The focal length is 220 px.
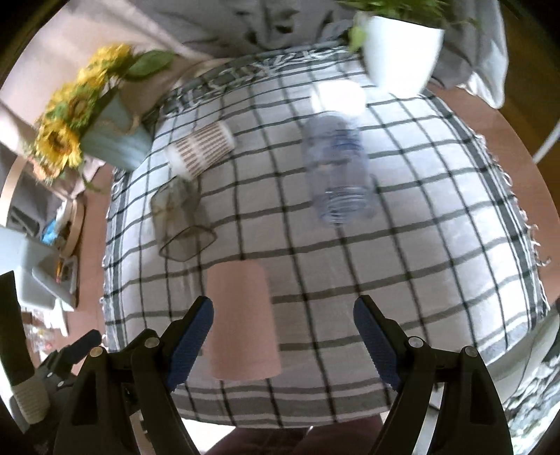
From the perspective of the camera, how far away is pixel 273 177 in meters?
0.27

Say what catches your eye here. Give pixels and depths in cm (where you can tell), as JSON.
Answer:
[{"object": "white cup", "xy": [338, 96], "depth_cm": 22.4}, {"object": "sunflower pot", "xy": [105, 137]}, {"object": "striped paper cup", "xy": [201, 149], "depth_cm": 26.0}, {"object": "dark glass tumbler", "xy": [179, 224]}, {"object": "white plant pot", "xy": [399, 53]}, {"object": "clear cup", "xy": [338, 175]}]

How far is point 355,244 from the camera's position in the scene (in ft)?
0.73

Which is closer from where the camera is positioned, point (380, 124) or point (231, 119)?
point (380, 124)

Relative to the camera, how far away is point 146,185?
0.34 m

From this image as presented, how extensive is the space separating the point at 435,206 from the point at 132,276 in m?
0.45

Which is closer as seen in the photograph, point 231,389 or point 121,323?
point 231,389

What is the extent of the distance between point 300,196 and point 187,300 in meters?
0.19

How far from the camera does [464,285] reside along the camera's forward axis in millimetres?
177

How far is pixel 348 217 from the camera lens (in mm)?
211

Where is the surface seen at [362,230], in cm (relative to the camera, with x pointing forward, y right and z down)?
(22.6, 8.7, -1.1)

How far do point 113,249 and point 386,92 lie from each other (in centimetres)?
57.1

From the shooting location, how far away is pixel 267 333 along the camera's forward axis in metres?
0.18

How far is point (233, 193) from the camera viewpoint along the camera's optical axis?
0.917ft

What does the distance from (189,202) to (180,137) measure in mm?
220

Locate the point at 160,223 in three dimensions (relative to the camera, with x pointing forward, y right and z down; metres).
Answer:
(0.230, -0.148, -0.021)

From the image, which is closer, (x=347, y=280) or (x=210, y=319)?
(x=210, y=319)

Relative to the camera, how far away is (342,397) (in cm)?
17.6
